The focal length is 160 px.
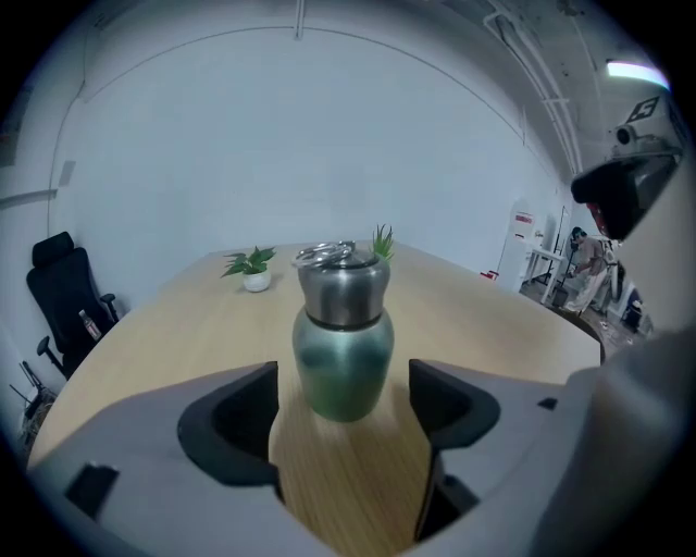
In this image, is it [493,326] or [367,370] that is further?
[493,326]

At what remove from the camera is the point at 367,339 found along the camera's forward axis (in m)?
0.10

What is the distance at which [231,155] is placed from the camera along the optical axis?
607 millimetres

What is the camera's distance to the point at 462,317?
0.29 metres

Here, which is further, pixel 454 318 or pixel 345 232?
pixel 345 232

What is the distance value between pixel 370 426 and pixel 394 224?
3.478ft

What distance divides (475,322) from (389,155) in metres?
1.02

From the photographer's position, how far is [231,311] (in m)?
0.29

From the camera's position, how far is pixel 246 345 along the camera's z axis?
214mm

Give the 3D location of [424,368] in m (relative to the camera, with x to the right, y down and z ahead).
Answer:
(0.051, 0.060, 0.097)

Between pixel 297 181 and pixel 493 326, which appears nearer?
pixel 493 326

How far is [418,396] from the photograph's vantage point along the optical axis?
0.10 m

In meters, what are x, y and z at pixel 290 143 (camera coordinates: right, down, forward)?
(-0.296, -0.702, 0.678)

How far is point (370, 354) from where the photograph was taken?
100 mm

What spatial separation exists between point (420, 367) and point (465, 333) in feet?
0.72

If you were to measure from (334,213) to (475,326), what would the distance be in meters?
0.84

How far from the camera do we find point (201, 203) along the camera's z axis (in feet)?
2.12
